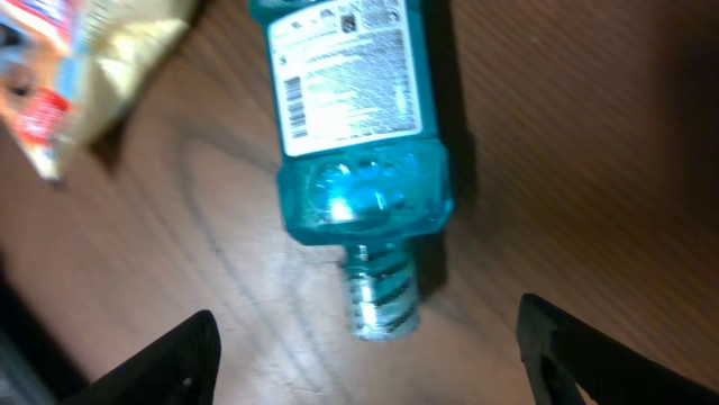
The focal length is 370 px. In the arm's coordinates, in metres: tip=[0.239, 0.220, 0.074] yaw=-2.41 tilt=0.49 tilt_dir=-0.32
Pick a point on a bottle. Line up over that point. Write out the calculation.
Bottle: at (365, 196)
Where the gripper would land: (387, 292)
Gap right in the image ≈ -0.007 m
Gap up in the image ≈ 0.037 m
Image right, in the arm's axes = (cos(yaw), sin(yaw)) = (cos(-2.41), sin(-2.41)) = (-0.744, -0.668)
Image up, in the arm's axes = (-sin(yaw), cos(yaw)) = (0.668, -0.744)
Move = gap right · image right + gap up · image up = -0.007 · (-0.744, -0.668) + 0.037 · (0.668, -0.744) = (0.030, -0.023) m
New position = tip + move = (0.239, 0.220) + (0.030, -0.023) = (0.269, 0.197) m
Distance to move = √(0.030² + (-0.023)²) = 0.038 m
Already lined up (within 0.02 m)? 0.038 ≥ 0.02, so no
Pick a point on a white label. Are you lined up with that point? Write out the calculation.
White label: at (340, 46)
Where the gripper would land: (387, 292)
Gap right in the image ≈ -0.014 m
Gap up in the image ≈ 0.089 m
Image right, in the arm's axes = (cos(yaw), sin(yaw)) = (cos(-2.41), sin(-2.41)) = (-0.744, -0.668)
Image up, in the arm's axes = (-sin(yaw), cos(yaw)) = (0.668, -0.744)
Move = gap right · image right + gap up · image up = -0.014 · (-0.744, -0.668) + 0.089 · (0.668, -0.744) = (0.070, -0.057) m
New position = tip + move = (0.239, 0.220) + (0.070, -0.057) = (0.309, 0.163) m
Distance to move = √(0.070² + (-0.057)²) = 0.090 m
Lined up (within 0.02 m)? 0.090 ≥ 0.02, so no
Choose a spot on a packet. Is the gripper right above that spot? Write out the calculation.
Packet: at (83, 46)
Where the gripper would land: (387, 292)
Gap right in the image ≈ -0.156 m
Gap up in the image ≈ 0.112 m
Image right, in the arm's axes = (cos(yaw), sin(yaw)) = (cos(-2.41), sin(-2.41)) = (-0.744, -0.668)
Image up, in the arm's axes = (-sin(yaw), cos(yaw)) = (0.668, -0.744)
Move = gap right · image right + gap up · image up = -0.156 · (-0.744, -0.668) + 0.112 · (0.668, -0.744) = (0.191, 0.021) m
New position = tip + move = (0.239, 0.220) + (0.191, 0.021) = (0.430, 0.241) m
Distance to move = √(0.191² + 0.021²) = 0.192 m
Lined up (within 0.02 m)? 0.192 ≥ 0.02, so no
